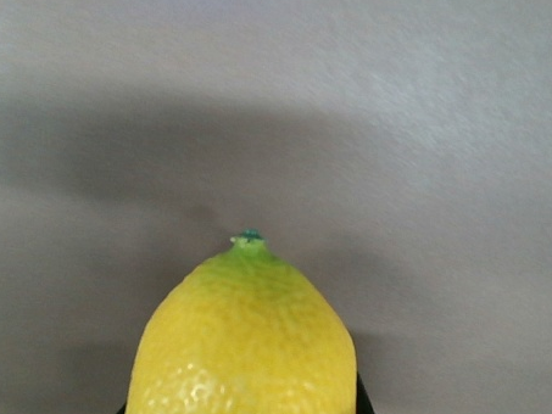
(1) how far away is the spot at pixel (66,397) from the camera in this shot
Measure in cm.
Solution: 18.1 cm
(2) From this vantage point, how far off is the spot at pixel (462,303)? Measure in cm.
Solution: 16.7 cm
(3) More than 9.1 cm between the camera and the spot at pixel (115,147)?
Solution: Yes
(4) What depth does the camera see the spot at pixel (316,186) at? Measure in cm.
Solution: 16.2 cm
(5) How far into the scene is the spot at pixel (169,0), counting from the camera? Measure in cm.
Solution: 15.3 cm
